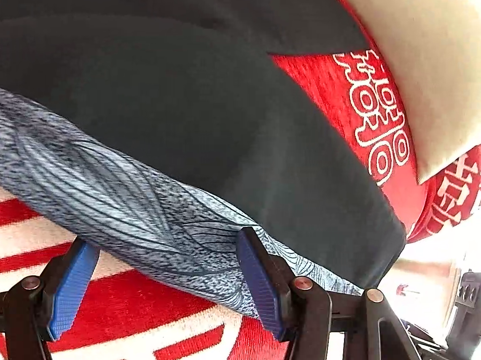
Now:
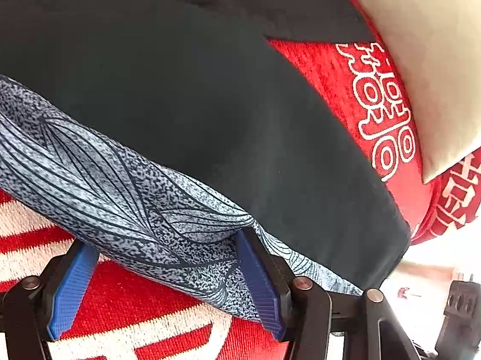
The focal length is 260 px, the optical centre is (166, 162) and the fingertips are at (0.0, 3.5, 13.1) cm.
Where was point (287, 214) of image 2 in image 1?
[291, 221]
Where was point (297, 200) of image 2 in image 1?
[299, 207]
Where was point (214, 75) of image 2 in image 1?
[223, 94]
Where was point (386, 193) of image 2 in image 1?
[381, 196]
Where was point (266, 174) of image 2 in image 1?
[271, 185]
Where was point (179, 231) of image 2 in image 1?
[199, 241]
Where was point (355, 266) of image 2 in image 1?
[354, 267]
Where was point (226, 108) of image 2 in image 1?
[234, 126]
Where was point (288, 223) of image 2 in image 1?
[292, 229]
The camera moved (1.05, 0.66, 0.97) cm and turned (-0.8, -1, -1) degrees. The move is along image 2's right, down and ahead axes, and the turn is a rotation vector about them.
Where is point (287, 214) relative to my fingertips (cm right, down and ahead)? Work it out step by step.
In image 1: (291, 221)
Lens distortion: too large to triangulate
Depth by eye ≈ 14.6 cm
Right of the camera ≈ 7.4 cm
Down from the camera ≈ 3.2 cm
Offset = (right, down, depth) - fingertips = (7.4, 3.2, 14.6) - (0.0, 3.5, 13.1) = (7.4, -0.3, 1.5) cm
If I closed now, would that point be between the fingertips? no
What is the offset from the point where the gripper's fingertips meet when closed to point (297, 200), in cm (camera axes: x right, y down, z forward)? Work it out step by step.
In image 1: (299, 207)
Lens distortion: too large to triangulate
Depth by eye ≈ 15.0 cm
Right of the camera ≈ 8.4 cm
Down from the camera ≈ 2.4 cm
Offset = (right, down, depth) - fingertips = (8.4, 2.4, 15.0) - (0.0, 3.5, 13.1) = (8.4, -1.1, 1.9) cm
If I closed now, would that point be between the fingertips? no
